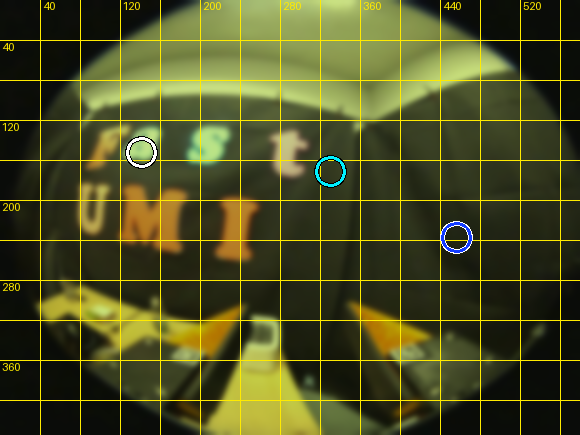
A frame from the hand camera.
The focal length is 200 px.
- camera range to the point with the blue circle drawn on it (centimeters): 43.6
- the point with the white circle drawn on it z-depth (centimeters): 71.6
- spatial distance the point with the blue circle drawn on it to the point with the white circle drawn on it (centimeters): 131.4
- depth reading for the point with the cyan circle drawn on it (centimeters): 89.3
